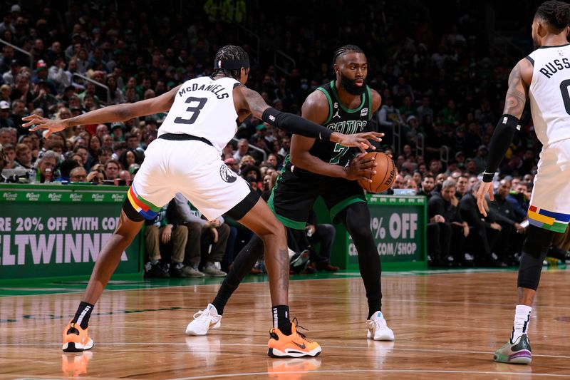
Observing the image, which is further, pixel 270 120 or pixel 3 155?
pixel 3 155

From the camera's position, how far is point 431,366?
503cm

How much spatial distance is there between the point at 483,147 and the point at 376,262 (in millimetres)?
16992

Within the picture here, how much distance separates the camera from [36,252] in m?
11.3

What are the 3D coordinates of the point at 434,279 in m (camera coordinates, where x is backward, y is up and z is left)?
(-12.81, -1.26, -2.10)

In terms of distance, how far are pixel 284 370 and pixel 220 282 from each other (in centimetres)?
681

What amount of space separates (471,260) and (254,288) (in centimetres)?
735

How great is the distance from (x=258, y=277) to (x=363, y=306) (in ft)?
13.4

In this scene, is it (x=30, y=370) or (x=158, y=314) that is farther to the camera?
(x=158, y=314)

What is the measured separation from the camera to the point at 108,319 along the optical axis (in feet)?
24.3

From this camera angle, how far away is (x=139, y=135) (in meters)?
14.8

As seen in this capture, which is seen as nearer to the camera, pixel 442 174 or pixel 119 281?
pixel 119 281

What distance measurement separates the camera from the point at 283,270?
18.2 ft

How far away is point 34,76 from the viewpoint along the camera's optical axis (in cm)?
1628

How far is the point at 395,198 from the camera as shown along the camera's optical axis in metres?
15.9

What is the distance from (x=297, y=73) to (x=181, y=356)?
18.6 m

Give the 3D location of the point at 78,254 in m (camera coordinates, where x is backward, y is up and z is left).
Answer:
(-11.75, -0.84, 2.67)

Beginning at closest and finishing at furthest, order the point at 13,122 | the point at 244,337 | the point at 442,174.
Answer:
the point at 244,337 → the point at 13,122 → the point at 442,174

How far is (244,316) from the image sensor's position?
773 cm

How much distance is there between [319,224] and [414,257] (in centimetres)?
300

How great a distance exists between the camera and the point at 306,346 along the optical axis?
536 centimetres

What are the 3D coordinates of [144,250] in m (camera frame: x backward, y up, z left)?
(-12.64, -0.84, 1.94)

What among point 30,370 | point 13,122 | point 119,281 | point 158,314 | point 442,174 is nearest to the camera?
point 30,370
